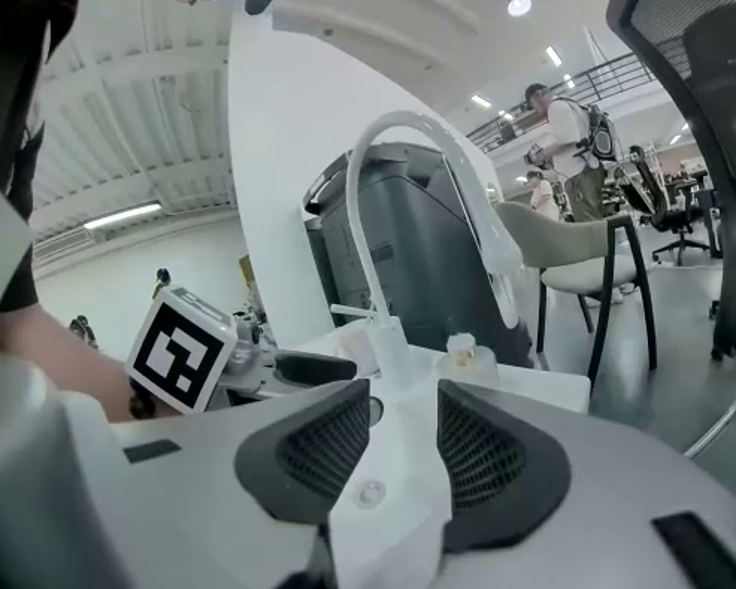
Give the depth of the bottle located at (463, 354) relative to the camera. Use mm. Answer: About 218 mm
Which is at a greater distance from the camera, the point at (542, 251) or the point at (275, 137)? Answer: The point at (275, 137)
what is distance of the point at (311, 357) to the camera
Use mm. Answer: About 250 mm
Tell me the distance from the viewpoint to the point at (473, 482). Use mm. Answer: About 77 mm
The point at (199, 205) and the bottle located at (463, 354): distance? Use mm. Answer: About 4717 mm
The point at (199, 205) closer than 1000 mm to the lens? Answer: No
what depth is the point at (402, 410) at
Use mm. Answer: About 294 mm
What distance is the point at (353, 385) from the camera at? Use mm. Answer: About 105 mm
